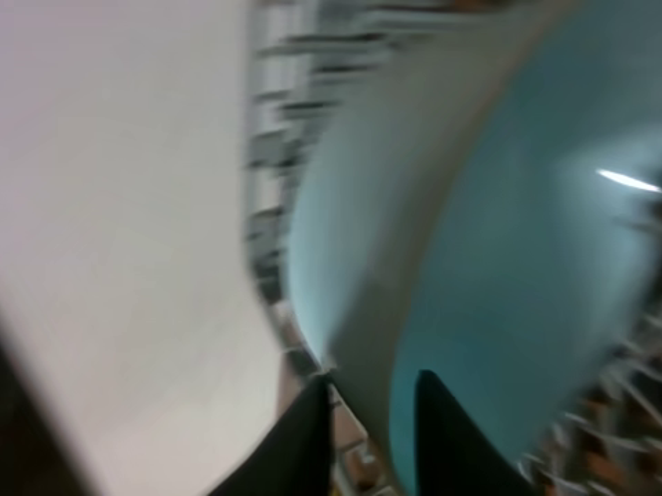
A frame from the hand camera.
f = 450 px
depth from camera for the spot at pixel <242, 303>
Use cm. 68.6 cm
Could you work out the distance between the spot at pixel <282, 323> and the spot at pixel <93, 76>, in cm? 28.0 cm
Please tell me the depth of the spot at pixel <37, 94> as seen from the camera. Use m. 0.397 m
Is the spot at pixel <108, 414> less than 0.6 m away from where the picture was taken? no
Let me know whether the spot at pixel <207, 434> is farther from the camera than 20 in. yes
